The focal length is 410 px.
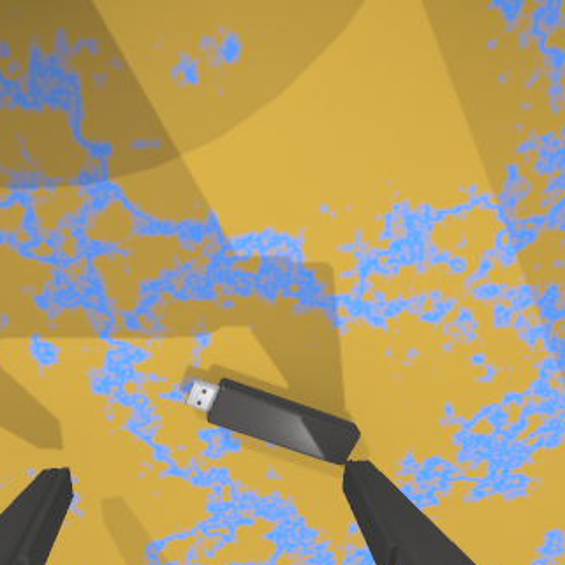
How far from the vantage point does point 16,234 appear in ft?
0.30

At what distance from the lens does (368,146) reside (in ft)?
0.34

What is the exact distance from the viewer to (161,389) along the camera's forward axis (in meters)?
0.11

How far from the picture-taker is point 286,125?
9.8cm

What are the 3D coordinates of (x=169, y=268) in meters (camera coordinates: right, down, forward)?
(-0.029, -0.003, 0.101)

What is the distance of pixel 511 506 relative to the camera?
0.449ft

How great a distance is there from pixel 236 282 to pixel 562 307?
8.6cm

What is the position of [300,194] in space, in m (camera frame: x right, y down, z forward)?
(0.003, -0.020, 0.102)

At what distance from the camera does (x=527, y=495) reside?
0.449 ft

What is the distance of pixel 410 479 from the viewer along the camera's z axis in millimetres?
128

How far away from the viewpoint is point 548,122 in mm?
109
